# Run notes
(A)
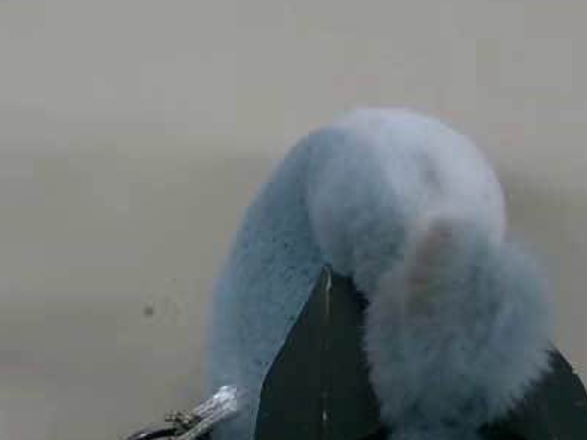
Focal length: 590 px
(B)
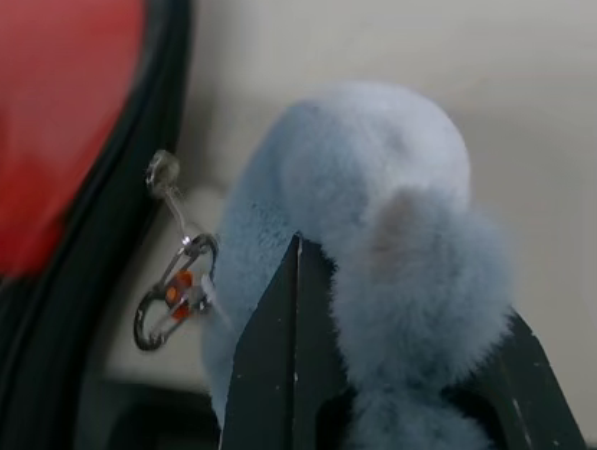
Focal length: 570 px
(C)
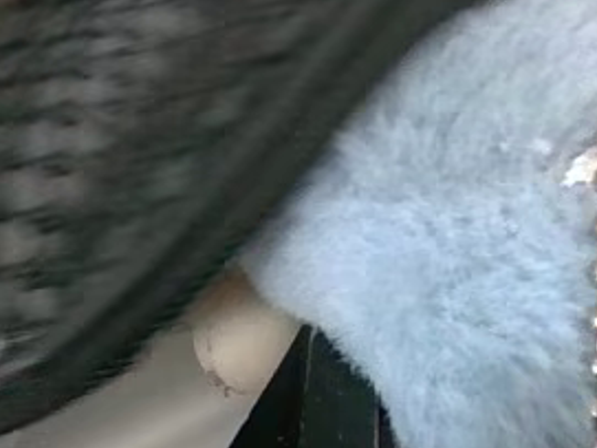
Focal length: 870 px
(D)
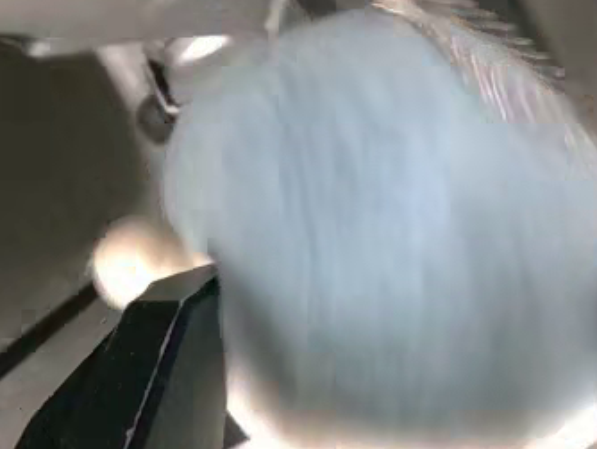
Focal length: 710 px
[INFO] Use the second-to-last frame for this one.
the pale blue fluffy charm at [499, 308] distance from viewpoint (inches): 2.6
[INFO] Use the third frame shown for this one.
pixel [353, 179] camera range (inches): 2.9
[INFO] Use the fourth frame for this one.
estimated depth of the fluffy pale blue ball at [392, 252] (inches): 3.6
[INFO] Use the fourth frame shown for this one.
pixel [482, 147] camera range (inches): 3.7
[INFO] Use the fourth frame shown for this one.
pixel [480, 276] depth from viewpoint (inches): 3.5
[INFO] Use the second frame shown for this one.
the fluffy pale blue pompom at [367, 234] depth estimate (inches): 2.9
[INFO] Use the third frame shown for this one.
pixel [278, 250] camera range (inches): 3.1
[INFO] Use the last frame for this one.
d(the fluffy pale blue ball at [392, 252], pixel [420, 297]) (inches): 0.3
